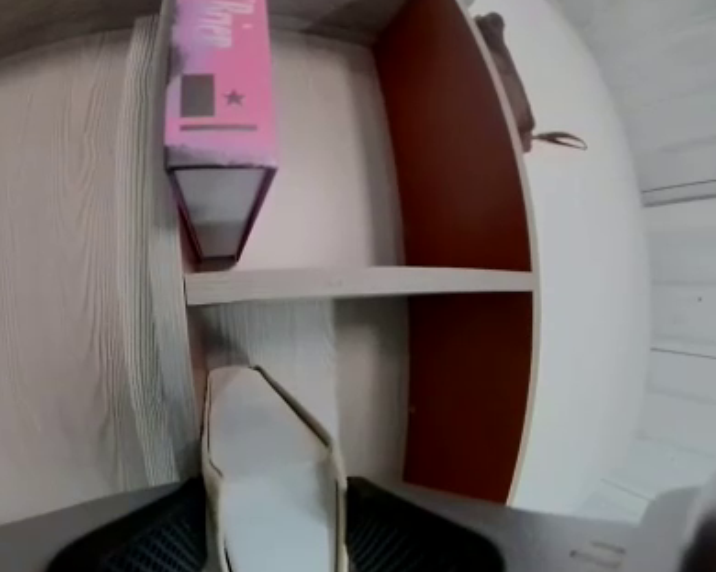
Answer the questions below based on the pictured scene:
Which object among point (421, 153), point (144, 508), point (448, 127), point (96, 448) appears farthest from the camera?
point (421, 153)

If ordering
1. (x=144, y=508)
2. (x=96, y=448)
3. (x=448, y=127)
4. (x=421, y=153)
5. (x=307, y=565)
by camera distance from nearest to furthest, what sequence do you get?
(x=144, y=508) < (x=307, y=565) < (x=96, y=448) < (x=448, y=127) < (x=421, y=153)

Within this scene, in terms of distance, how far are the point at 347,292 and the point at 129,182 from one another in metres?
0.206

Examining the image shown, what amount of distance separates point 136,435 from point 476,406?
11.19 inches

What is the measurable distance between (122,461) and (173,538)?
7.49 inches

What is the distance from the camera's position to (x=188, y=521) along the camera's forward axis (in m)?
0.051

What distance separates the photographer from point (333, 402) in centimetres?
24.9

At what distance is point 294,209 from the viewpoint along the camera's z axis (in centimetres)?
24.5

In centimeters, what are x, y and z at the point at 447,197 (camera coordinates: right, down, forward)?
(7.7, -7.7, 24.9)

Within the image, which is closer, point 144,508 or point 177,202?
point 144,508

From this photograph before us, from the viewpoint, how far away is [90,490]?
0.402 feet

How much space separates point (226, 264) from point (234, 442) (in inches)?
6.46

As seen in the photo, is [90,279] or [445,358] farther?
[445,358]

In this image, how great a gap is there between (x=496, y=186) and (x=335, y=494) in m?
0.220

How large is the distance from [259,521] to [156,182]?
118mm

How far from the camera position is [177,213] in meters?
0.083

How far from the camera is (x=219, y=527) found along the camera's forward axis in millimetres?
55

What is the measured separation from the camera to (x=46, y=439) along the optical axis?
0.112m

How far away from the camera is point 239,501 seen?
5.9 cm

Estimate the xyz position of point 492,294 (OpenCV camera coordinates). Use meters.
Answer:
(0.101, 0.004, 0.211)

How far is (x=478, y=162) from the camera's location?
0.716 ft

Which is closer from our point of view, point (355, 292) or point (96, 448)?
point (355, 292)

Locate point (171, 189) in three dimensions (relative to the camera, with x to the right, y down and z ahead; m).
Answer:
(-0.059, -0.035, 0.079)
